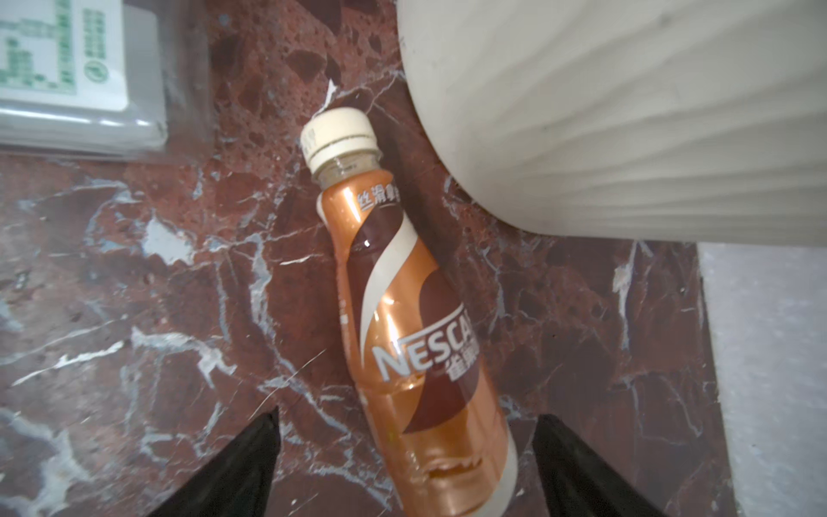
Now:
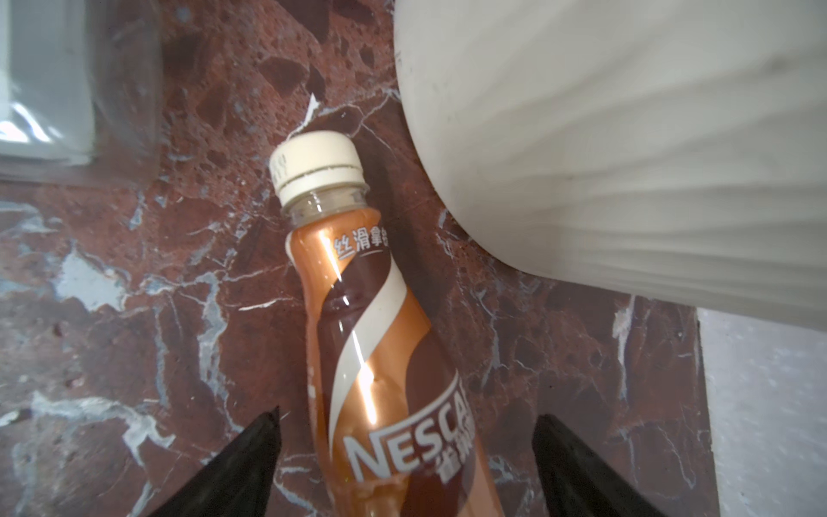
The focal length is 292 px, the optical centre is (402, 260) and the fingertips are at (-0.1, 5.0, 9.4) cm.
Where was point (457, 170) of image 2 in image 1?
[456, 136]
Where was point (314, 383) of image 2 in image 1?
[346, 312]
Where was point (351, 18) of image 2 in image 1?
[360, 10]
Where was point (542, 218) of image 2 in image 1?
[530, 168]
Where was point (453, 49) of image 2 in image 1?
[448, 31]
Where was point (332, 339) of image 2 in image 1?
[359, 273]
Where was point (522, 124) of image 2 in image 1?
[506, 89]
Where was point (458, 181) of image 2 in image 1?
[458, 146]
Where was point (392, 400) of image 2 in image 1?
[409, 318]
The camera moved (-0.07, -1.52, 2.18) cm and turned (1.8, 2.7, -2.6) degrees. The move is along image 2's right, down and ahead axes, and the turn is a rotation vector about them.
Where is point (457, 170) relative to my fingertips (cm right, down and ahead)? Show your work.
In image 1: (456, 136)
Lens distortion: small, but non-square pixels can throw off triangulation
Depth ~ 12.2 cm
Right of the camera ~ 2.3 cm
Down from the camera ~ -3.5 cm
Offset = (right, down, depth) - fingertips = (2.3, -3.5, 12.2) - (-0.1, 5.0, 9.4) = (2.4, -8.5, 2.8) cm
Is that point where the fingertips would close? no
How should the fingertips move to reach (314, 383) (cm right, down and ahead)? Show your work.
In image 1: (346, 312)
Lens distortion: small
Corrected for the turn = (346, 312) rotated by (-1.8, -2.7, 2.6) degrees = (329, 319)
Disparity in y = 319 - 383 = -64 px
Pixels from centre = 319 - 260 = 59 px
Depth = (focal length * move down - pixels from centre * move ahead) / disparity = (292 * (-1.52) - 59 * 2.18) / (-64) = (-443.84 - 128.62) / (-64) = -572.46 / (-64) = 8.9 cm
Right of the camera ~ -2.7 cm
Down from the camera ~ 3.5 cm
Offset = (right, down, depth) - fingertips = (-2.7, 3.5, 8.9) - (-0.1, 5.0, 9.4) = (-2.6, -1.5, -0.5) cm
Is that point where the fingertips would close? maybe
